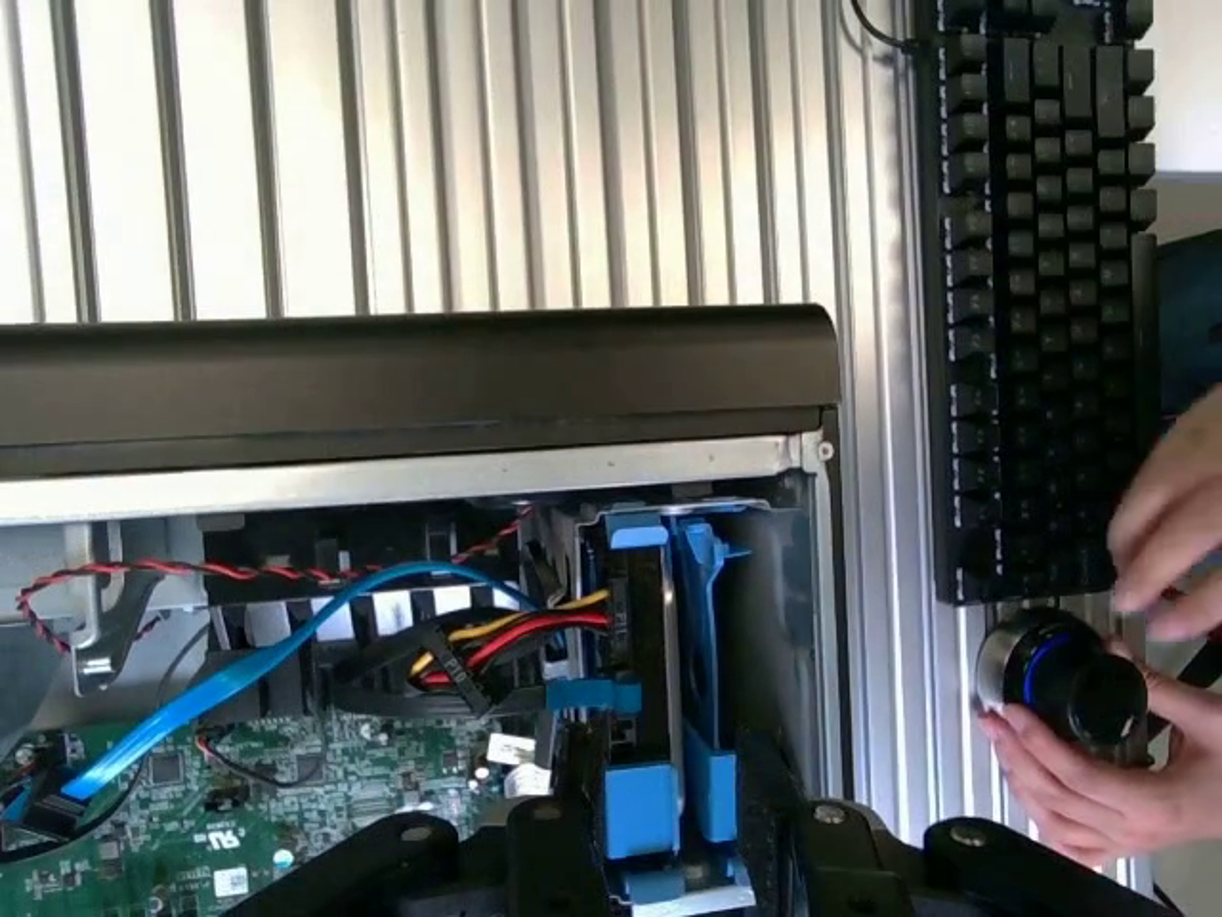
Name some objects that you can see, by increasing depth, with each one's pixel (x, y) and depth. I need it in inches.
green circuit board: [193, 837], 12.7 in
black keyboard: [1037, 159], 14.8 in

